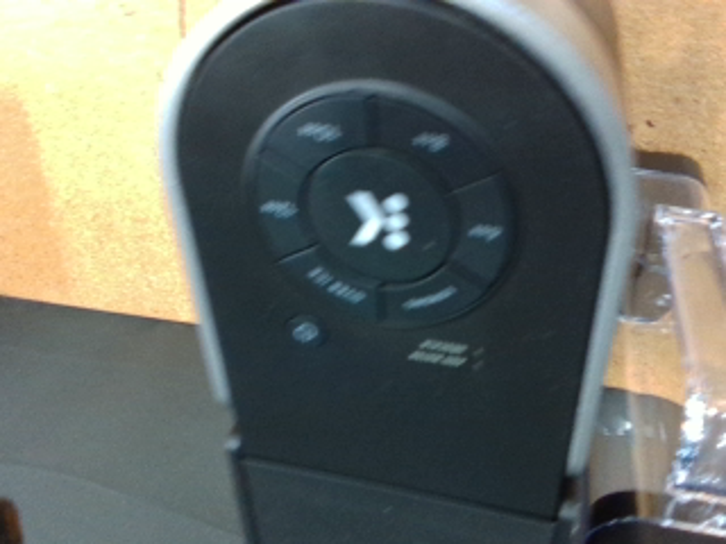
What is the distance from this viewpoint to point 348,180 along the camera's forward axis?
6.57 inches

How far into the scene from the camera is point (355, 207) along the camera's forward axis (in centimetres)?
17.1

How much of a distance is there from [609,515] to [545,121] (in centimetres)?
15.7

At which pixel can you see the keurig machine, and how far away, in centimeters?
(391, 250), 17.6 centimeters

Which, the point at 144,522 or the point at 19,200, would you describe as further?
the point at 19,200

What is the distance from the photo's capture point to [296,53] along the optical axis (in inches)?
5.98

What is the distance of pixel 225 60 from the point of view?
158 mm

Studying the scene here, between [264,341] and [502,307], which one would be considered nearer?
[502,307]

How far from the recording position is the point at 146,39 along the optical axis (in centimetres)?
50.6

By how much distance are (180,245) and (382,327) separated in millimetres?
62

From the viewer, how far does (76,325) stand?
0.670 metres

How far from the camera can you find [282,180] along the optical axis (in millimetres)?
172

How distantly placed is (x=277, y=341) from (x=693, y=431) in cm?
14.1

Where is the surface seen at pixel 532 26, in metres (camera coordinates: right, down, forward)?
(0.031, -0.048, 0.138)

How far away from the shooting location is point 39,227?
0.647 m

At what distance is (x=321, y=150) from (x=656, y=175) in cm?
32.9

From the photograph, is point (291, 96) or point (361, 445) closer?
point (291, 96)

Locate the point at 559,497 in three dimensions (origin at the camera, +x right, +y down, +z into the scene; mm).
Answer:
(58, 71, 218)
